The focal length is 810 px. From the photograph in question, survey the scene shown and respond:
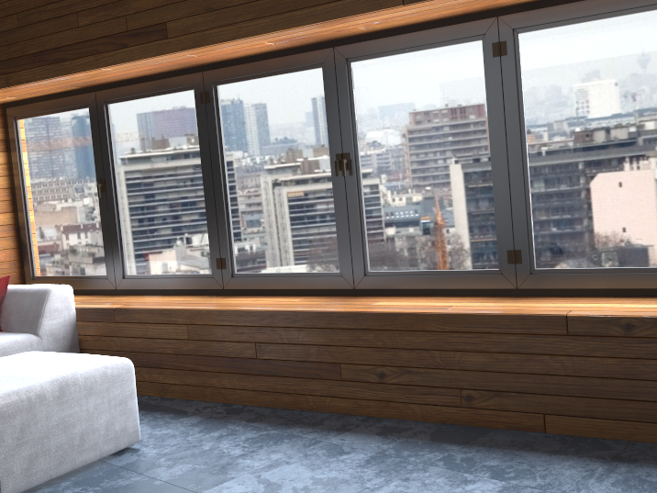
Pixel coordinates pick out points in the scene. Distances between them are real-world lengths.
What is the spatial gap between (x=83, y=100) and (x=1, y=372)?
245 cm

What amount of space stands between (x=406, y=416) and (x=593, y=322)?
1.06 metres

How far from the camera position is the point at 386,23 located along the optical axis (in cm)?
409

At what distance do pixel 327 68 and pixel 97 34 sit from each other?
55.2 inches

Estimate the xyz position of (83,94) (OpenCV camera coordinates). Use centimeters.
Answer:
(-166, -104, 559)

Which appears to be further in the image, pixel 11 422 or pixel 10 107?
pixel 10 107

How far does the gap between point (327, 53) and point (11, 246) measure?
3.04m

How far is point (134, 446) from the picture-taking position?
3957mm

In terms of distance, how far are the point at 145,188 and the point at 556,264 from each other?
2783 mm

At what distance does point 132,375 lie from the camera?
3.90 metres

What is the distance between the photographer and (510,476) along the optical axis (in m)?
3.12

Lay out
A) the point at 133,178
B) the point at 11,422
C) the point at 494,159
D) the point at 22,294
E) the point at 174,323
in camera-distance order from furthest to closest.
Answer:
the point at 133,178 → the point at 22,294 → the point at 174,323 → the point at 494,159 → the point at 11,422

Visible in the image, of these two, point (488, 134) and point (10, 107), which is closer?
point (488, 134)

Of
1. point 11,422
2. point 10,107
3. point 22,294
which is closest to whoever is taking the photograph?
point 11,422

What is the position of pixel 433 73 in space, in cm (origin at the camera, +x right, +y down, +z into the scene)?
(54, -89, 417)

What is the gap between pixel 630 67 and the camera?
3634 mm

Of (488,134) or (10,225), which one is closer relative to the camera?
(488,134)

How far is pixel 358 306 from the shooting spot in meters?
4.20

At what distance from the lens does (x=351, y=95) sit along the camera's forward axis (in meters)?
4.44

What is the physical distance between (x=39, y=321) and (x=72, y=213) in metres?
1.12

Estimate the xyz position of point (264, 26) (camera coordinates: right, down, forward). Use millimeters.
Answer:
(-324, -1121, 4144)

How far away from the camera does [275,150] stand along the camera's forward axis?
478cm

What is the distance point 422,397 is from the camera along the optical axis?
12.8ft
